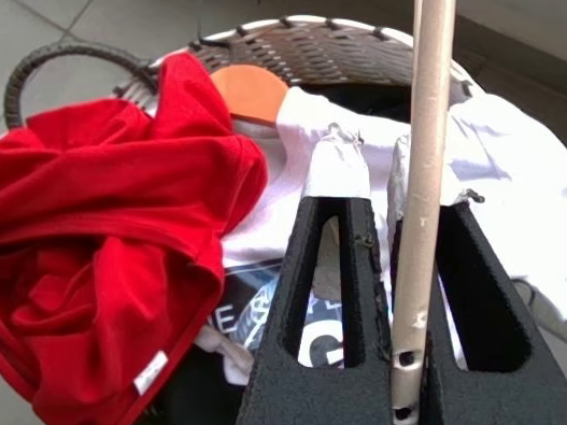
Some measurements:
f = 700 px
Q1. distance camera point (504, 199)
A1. 387 millimeters

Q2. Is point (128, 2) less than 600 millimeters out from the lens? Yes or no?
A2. No

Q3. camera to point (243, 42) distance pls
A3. 538 millimeters

